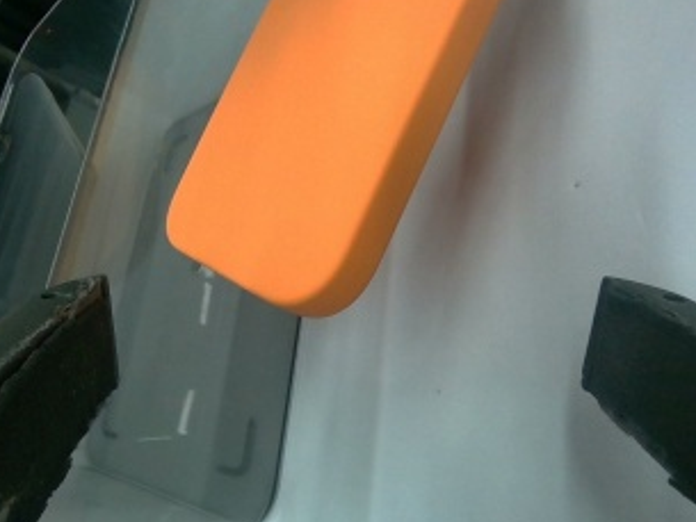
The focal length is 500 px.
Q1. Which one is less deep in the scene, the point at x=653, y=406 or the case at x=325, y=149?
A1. The point at x=653, y=406

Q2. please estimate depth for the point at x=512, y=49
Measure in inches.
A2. About 7.1 in

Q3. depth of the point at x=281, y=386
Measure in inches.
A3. About 7.7 in

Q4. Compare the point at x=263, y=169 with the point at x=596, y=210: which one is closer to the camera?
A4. The point at x=263, y=169

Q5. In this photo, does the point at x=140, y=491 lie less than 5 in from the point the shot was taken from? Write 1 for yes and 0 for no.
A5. 0

